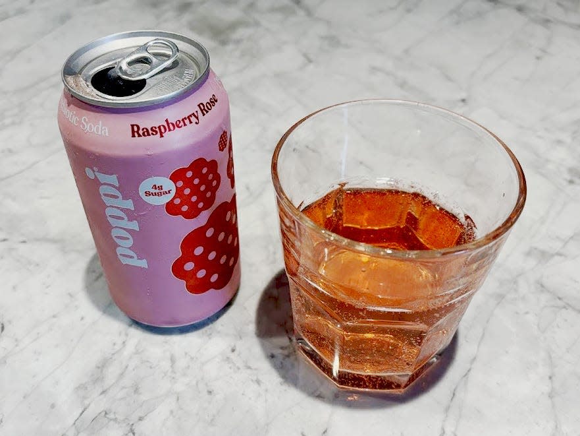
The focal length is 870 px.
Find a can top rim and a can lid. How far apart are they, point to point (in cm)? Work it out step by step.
Can top rim: pixel (146, 95), depth ≈ 31.0 cm
Can lid: pixel (135, 68), depth ≈ 32.4 cm
Gap across the image ≈ 1.3 cm
Depth gap = 32.4 - 31.0 = 1.4 cm
Straight-line distance = √(gap across the image² + depth gap²) = √(1.3² + 1.4²) = 1.9 cm
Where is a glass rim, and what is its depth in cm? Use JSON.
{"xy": [387, 250], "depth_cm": 29.6}
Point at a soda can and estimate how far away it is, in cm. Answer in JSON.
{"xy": [155, 173], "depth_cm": 31.3}
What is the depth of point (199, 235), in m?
0.34
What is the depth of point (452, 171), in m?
0.37
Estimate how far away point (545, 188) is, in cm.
44.9
